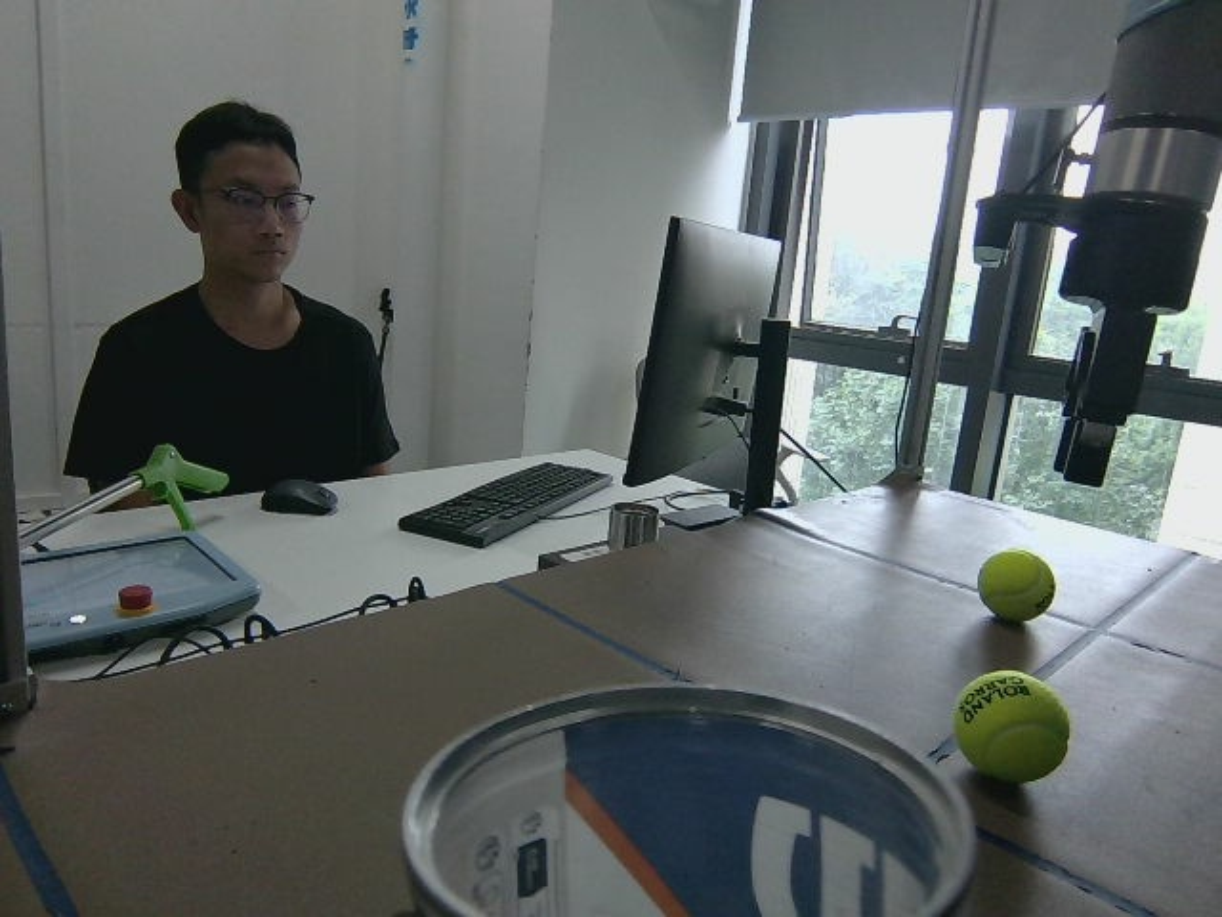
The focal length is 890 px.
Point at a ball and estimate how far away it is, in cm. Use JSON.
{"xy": [1012, 721], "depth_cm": 53.7}
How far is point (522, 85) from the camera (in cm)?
238.4
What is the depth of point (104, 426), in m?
1.336
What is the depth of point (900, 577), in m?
0.932
